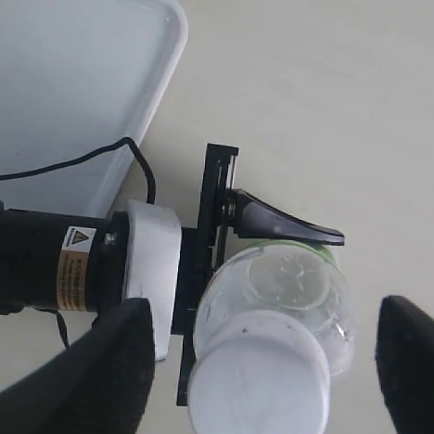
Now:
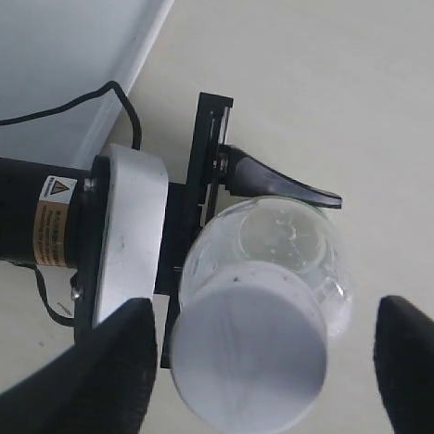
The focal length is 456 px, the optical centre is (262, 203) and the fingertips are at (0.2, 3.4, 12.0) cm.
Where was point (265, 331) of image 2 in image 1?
[271, 378]
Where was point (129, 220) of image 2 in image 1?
[146, 269]
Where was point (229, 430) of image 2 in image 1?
out of view
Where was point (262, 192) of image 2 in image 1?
[268, 234]
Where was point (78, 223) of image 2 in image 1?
[99, 273]
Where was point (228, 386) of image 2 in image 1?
[240, 432]
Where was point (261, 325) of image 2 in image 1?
[268, 372]
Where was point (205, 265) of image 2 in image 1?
[217, 312]
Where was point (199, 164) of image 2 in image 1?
[209, 209]
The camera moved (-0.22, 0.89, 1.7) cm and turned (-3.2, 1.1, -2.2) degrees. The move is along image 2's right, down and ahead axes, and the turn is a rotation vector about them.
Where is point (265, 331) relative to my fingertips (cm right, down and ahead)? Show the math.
In image 1: (271, 378)
Lens distortion: small, but the point shifts too little to triangulate reliably
Estimated depth ≈ 10.8 cm
Right of the camera = (x - centre x) · depth / focal length = (265 - 262) · 10.8 / 456 = 0.1 cm
Down from the camera = (y - centre y) · depth / focal length = (331 - 203) · 10.8 / 456 = 3.0 cm
From the fingertips = (right, down, depth) - fingertips = (0.1, 3.0, 10.8) - (0.2, 3.4, 12.0) = (-0.1, -0.4, -1.2) cm
Is that point where the fingertips would close? yes
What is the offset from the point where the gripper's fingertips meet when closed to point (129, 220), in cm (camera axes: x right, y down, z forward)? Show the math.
In image 1: (146, 269)
Lens distortion: small
Corrected for the turn = (146, 269) rotated by (3.2, -1.1, 2.2) degrees = (135, 239)
Disparity in y = 239 - 220 = 19 px
Pixels from centre = 239 - 203 = 36 px
Depth = (focal length · move down - pixels from centre · move ahead) / disparity = (456 · 0.89 - 36 · 1.7) / 19 = (405.84 - 61.2) / 19 = 344.64 / 19 = 18.1 cm
Right of the camera = (x - centre x) · depth / focal length = (129 - 262) · 18.1 / 456 = -5.3 cm
Down from the camera = (y - centre y) · depth / focal length = (220 - 203) · 18.1 / 456 = 0.7 cm
From the fingertips = (right, down, depth) - fingertips = (-5.3, 0.7, 18.1) - (0.2, 3.4, 12.0) = (-5.5, -2.7, 6.1) cm
Is that point where the fingertips would close? no
